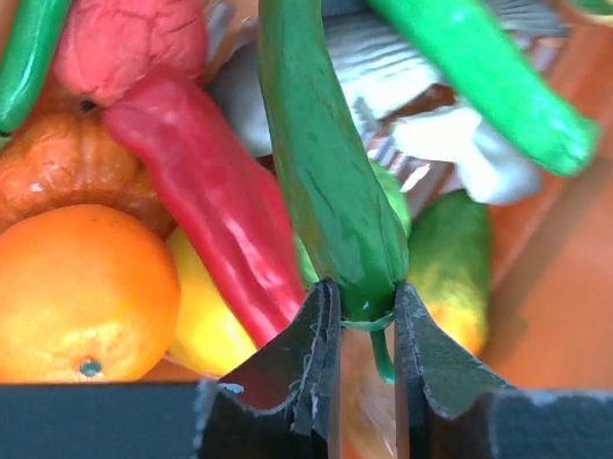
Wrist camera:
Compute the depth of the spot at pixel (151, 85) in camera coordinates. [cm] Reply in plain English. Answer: Measured from the camera, the spot at pixel (151, 85) is 19.2 cm away.
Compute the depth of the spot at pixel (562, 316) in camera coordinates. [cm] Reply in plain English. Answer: Measured from the camera, the spot at pixel (562, 316) is 21.1 cm away.
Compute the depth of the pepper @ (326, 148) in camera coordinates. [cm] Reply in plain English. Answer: Measured from the camera, the pepper @ (326, 148) is 13.9 cm away.
